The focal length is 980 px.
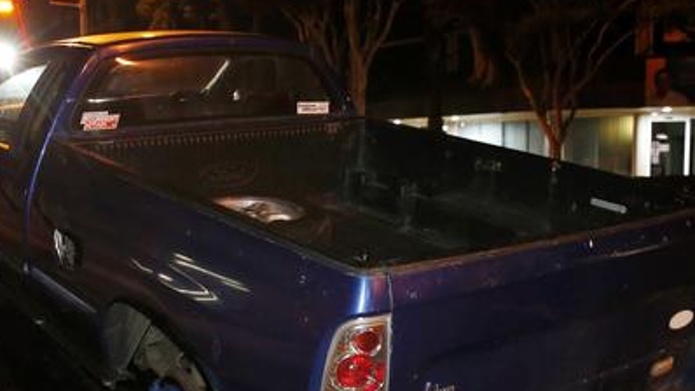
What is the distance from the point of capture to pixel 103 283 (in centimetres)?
421

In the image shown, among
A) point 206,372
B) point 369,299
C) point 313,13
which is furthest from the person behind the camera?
point 313,13

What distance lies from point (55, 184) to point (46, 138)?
0.30m

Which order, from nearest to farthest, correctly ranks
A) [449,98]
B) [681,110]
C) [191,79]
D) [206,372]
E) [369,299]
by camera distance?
[369,299]
[206,372]
[191,79]
[681,110]
[449,98]

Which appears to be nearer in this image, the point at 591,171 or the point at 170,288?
the point at 170,288

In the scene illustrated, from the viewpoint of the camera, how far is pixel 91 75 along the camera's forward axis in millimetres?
4928

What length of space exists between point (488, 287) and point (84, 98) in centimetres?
255

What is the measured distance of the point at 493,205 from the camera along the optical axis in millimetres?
5045

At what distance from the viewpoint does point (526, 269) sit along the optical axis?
3440mm

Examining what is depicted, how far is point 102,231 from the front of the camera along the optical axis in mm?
4175

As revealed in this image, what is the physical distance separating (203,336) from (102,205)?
921 millimetres

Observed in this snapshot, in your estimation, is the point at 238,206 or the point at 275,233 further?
the point at 238,206

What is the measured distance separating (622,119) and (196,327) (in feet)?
84.6

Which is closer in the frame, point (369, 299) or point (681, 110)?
point (369, 299)

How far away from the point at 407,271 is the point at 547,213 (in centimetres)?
191

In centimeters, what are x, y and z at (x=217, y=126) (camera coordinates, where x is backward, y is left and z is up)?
(-536, 72, 38)

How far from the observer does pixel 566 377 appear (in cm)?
373

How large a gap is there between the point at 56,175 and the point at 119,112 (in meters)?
0.69

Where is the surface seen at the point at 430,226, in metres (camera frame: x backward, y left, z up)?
(-5.16, -0.43, -0.16)

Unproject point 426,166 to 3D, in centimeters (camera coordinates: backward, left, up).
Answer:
(-531, -42, 15)

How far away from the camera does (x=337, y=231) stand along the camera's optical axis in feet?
16.3

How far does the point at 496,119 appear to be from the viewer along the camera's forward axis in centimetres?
3139

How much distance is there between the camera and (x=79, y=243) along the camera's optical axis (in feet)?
14.3
